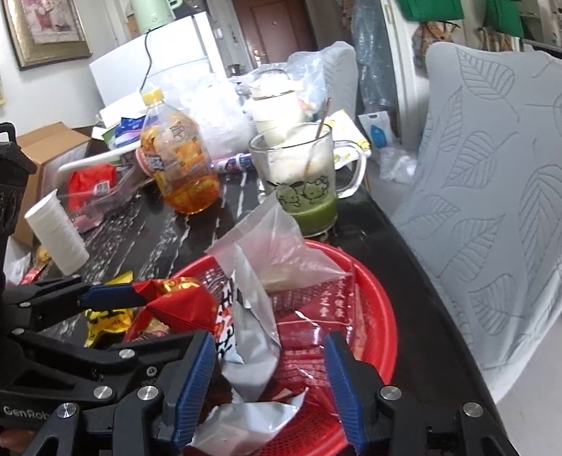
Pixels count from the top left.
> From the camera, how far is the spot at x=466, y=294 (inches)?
14.9 in
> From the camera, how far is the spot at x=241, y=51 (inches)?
121.6 in
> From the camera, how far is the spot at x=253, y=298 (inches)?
5.5 in
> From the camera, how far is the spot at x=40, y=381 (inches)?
2.5 in
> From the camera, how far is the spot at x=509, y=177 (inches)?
12.5 in
